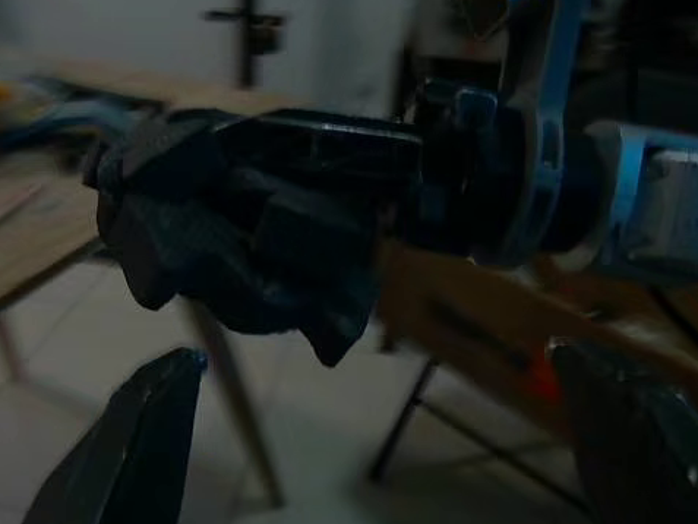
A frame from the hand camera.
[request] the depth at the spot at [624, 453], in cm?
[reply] Roughly 9 centimetres.
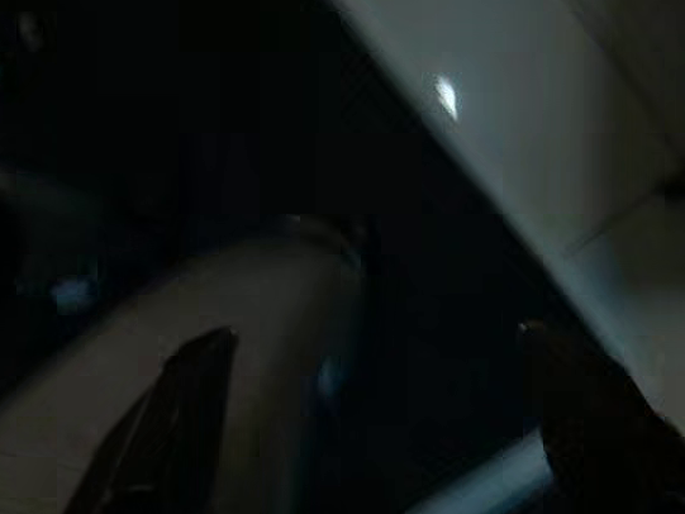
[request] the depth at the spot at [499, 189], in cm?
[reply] Roughly 61 centimetres.
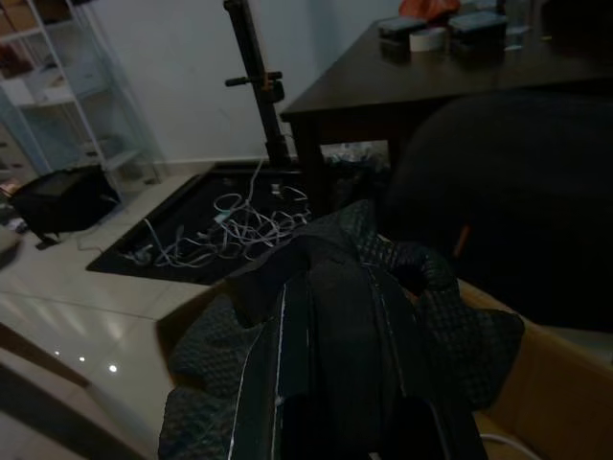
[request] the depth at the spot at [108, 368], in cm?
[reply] Roughly 112 centimetres.
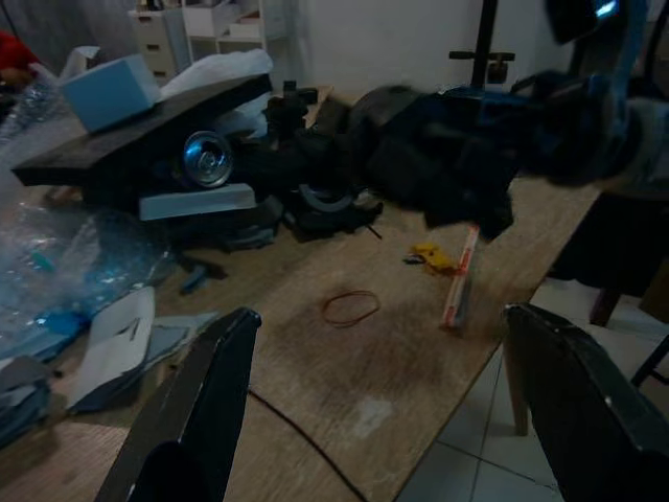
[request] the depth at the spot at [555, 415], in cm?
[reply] Roughly 8 centimetres.
